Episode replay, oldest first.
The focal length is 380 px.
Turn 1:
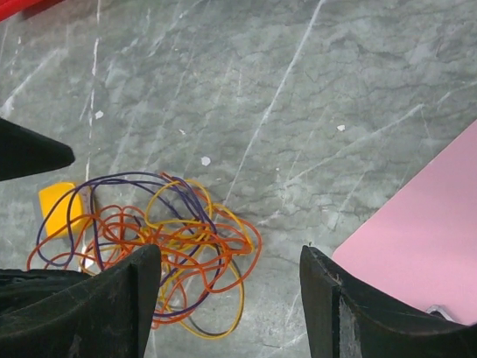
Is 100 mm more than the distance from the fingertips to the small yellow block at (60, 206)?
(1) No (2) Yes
1
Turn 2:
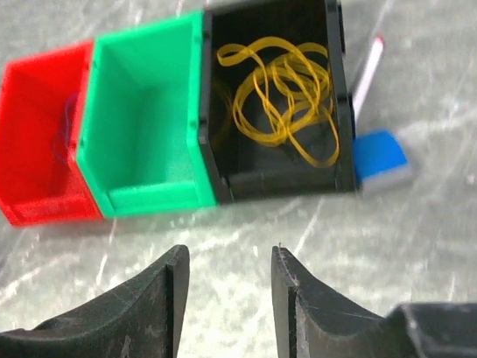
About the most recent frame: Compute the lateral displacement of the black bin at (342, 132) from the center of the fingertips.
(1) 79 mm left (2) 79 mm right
2
